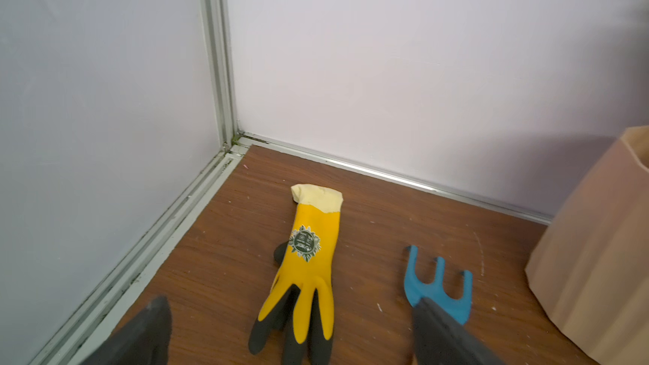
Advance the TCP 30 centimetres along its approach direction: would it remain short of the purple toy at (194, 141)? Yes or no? purple toy not found
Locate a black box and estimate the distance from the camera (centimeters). not in view
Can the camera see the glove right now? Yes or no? yes
